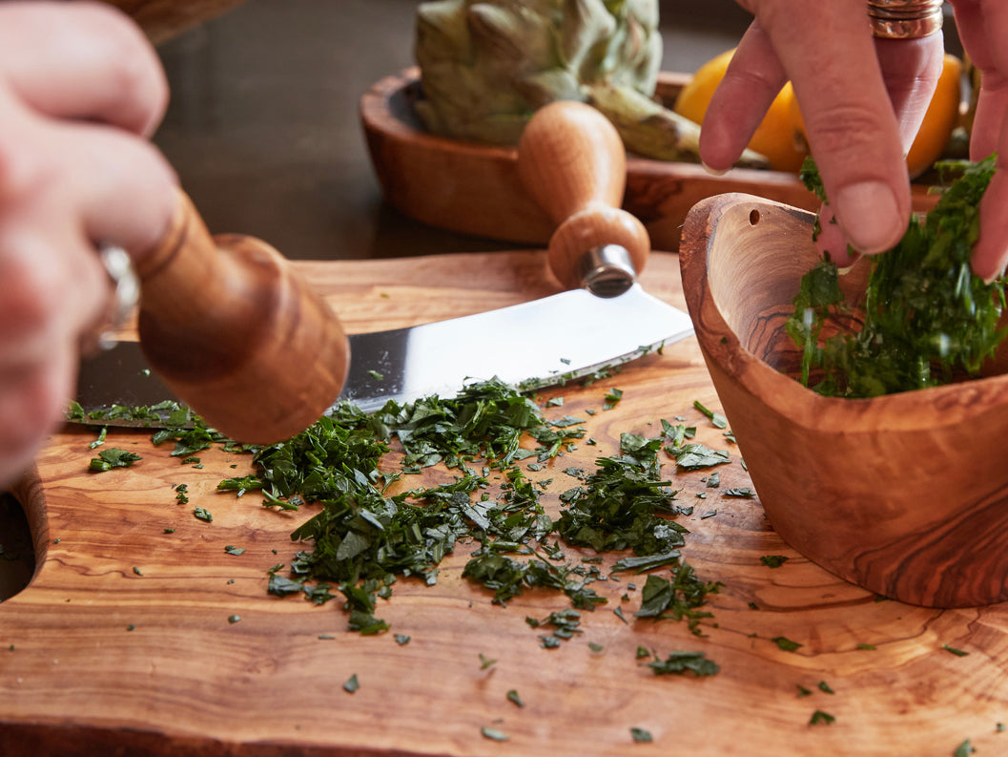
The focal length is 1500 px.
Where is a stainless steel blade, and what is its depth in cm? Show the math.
Pixel: (446, 351)
Edge pixels: (78, 396), (690, 323)
Size in the image = √((690 − 78)² + (396 − 323)²) = 616 px
Actual size ≈ 20.6 cm
Distance from the camera = focal length × actual size ÷ size in the image = 1500 × 20.6 ÷ 616 = 50.2 cm
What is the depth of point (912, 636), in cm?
39.5
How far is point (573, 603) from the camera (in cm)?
40.3
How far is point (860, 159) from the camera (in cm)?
37.3
